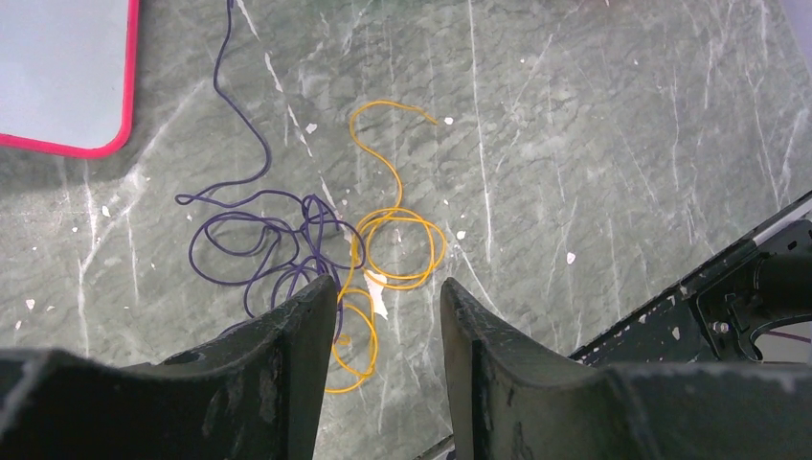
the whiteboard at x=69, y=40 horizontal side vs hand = Left
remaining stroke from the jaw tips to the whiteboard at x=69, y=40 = 14.8 centimetres
